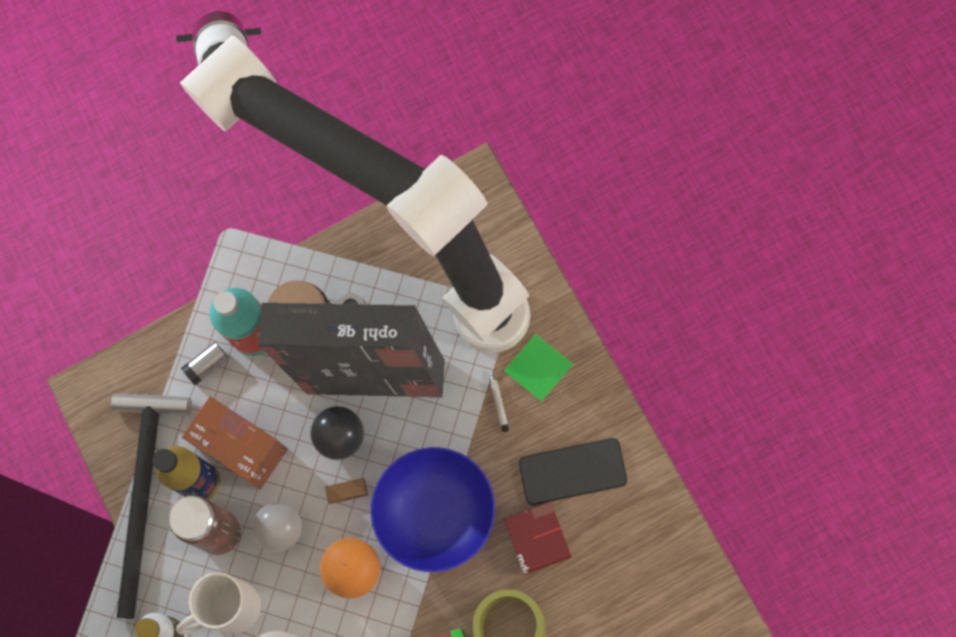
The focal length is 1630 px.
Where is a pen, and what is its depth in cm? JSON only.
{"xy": [499, 403], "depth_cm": 226.6}
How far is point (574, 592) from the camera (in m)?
2.198
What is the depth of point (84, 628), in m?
2.257
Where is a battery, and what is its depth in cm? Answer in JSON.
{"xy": [204, 363], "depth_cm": 230.4}
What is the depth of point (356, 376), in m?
2.182
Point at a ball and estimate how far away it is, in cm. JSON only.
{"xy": [337, 433], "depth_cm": 221.4}
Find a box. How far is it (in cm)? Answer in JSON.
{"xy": [235, 442], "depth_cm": 223.1}
